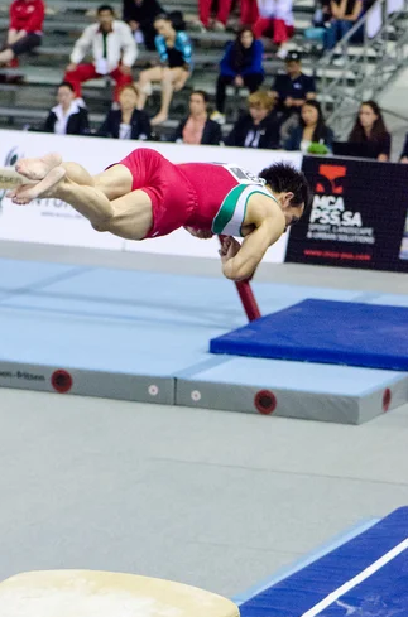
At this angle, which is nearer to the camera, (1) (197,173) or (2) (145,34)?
(1) (197,173)

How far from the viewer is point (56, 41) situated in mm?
16089

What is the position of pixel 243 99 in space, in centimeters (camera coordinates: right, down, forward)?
(44, -233, 1495)

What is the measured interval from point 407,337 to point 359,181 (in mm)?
3135

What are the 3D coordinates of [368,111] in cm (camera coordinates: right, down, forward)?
(144, -173, 1180)

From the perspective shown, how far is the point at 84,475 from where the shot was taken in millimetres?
6436

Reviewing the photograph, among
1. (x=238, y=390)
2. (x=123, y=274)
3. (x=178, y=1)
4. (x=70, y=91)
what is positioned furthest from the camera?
(x=178, y=1)

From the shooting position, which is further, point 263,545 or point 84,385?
point 84,385

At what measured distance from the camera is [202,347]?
8.28 meters

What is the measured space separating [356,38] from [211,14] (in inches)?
69.9

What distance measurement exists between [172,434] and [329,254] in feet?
15.1

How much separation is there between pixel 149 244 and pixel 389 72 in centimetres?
439

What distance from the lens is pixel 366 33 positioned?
45.7 ft

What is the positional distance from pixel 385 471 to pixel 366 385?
0.94 m

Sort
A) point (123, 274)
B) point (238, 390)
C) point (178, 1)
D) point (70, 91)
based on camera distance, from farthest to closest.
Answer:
point (178, 1)
point (70, 91)
point (123, 274)
point (238, 390)

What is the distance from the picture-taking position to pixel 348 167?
11.1 meters

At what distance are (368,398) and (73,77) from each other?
27.0 ft

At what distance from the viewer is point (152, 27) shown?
49.2 ft

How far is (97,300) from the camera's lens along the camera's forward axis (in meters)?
9.58

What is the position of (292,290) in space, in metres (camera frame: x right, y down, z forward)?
(0.66, -0.13, 10.05)

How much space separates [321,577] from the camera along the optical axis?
4.81m

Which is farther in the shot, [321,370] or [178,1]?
[178,1]

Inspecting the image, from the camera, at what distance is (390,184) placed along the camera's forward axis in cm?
1106
